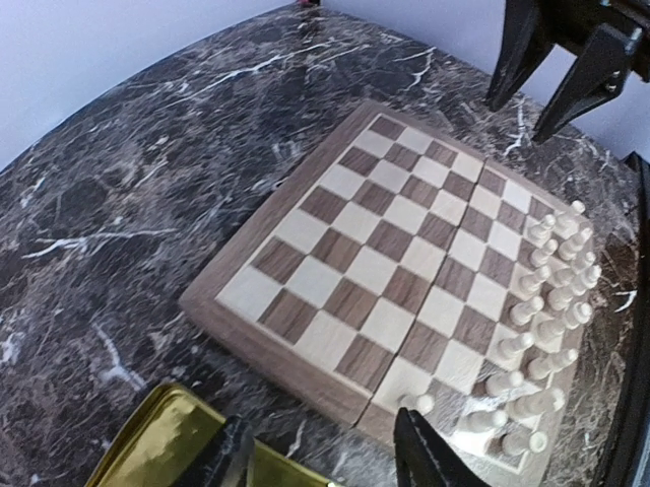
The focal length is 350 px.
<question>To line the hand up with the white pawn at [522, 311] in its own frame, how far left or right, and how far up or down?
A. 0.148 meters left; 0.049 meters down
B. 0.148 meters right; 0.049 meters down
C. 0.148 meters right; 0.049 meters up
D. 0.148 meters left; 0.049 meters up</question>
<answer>B</answer>
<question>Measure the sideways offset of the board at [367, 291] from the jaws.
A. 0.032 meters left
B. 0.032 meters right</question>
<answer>B</answer>
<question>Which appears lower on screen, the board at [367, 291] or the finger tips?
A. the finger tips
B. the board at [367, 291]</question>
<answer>A</answer>
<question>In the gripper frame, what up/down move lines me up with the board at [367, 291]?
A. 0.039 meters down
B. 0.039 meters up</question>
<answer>A</answer>
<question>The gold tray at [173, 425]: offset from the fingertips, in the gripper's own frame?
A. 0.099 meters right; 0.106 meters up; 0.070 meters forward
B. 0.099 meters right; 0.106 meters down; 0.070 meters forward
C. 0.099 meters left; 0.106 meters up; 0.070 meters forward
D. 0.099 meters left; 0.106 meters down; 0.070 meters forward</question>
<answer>D</answer>
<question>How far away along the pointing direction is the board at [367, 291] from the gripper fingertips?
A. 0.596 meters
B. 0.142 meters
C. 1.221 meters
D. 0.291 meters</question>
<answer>B</answer>
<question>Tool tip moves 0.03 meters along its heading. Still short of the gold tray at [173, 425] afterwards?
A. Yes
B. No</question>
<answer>A</answer>
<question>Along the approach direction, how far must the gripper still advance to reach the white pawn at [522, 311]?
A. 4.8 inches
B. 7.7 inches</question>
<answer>A</answer>
